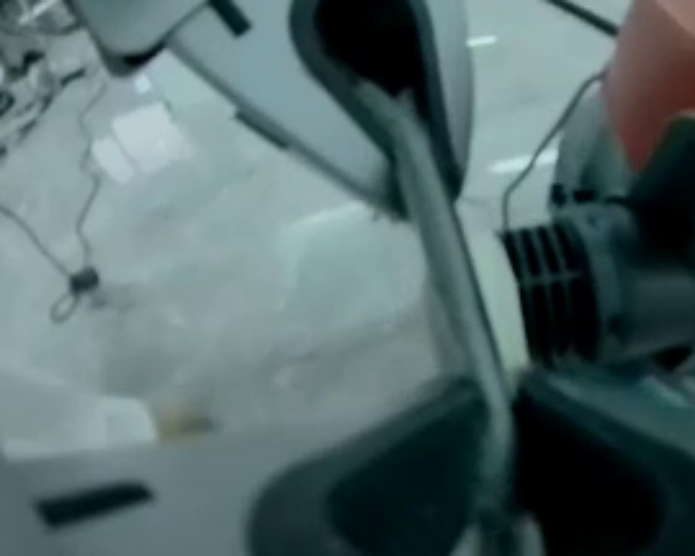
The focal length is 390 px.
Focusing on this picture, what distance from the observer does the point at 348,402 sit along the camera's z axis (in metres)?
0.541

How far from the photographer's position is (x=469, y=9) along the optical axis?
1038mm

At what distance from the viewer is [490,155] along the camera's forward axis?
0.673 meters

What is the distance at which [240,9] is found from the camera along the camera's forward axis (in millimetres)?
97

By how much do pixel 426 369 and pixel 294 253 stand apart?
297mm

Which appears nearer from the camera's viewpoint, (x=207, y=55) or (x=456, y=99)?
(x=207, y=55)

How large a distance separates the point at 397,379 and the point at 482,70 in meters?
0.754

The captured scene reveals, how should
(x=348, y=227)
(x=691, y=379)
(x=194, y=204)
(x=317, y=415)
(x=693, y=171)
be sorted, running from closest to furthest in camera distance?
(x=693, y=171)
(x=691, y=379)
(x=317, y=415)
(x=348, y=227)
(x=194, y=204)

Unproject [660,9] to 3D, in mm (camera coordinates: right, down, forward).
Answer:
(117, -106, 94)

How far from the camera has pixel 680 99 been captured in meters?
0.092

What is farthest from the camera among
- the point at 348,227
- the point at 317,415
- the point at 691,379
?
the point at 348,227

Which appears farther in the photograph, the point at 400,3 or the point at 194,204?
the point at 194,204

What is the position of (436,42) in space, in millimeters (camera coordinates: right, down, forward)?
(27, -83, 119)

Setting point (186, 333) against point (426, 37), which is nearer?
point (426, 37)

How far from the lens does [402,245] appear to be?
2.051ft

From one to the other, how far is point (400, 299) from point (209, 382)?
1.020ft

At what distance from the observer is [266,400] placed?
1.901ft

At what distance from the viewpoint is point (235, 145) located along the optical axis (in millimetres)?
911

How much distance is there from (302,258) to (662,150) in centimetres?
61.8

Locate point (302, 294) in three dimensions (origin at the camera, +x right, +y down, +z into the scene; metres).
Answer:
(-0.070, 0.026, 0.642)

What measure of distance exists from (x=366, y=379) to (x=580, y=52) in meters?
0.930

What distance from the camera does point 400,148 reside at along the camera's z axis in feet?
0.411

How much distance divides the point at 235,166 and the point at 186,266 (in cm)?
25.1
